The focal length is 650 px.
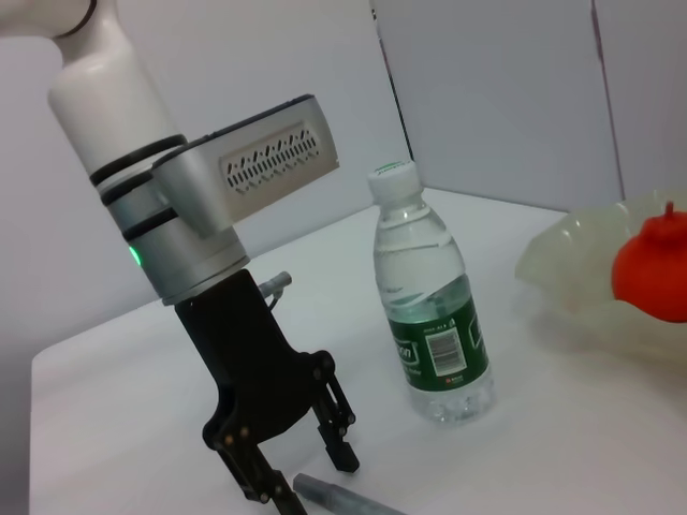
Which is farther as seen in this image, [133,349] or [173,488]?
[133,349]

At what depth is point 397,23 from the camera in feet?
2.917

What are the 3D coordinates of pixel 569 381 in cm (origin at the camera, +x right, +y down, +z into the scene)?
(15.1, 8.5, 45.2)

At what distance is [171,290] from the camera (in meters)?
0.341

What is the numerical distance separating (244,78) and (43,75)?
245 mm

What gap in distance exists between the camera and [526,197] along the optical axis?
0.795 meters

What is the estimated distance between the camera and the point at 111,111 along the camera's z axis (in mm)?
331

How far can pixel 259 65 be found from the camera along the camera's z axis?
0.886 m

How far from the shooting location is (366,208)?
0.996 metres

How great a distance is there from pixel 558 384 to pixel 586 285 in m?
0.120

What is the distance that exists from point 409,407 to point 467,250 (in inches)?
11.33

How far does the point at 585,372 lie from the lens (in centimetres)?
45.6

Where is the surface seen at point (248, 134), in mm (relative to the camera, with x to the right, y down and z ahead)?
(-50, -61, 319)

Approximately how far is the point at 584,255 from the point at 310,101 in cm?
31.5

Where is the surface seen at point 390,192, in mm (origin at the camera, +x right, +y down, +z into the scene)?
(25, -42, 404)

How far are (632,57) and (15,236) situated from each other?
2.359ft

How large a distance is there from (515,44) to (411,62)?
22.4cm

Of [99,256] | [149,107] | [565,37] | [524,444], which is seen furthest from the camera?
[99,256]

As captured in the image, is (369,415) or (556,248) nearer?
(369,415)

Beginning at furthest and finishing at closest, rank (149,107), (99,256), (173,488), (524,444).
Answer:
1. (99,256)
2. (173,488)
3. (524,444)
4. (149,107)

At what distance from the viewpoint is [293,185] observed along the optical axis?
0.339 metres

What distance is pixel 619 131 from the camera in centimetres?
62.3
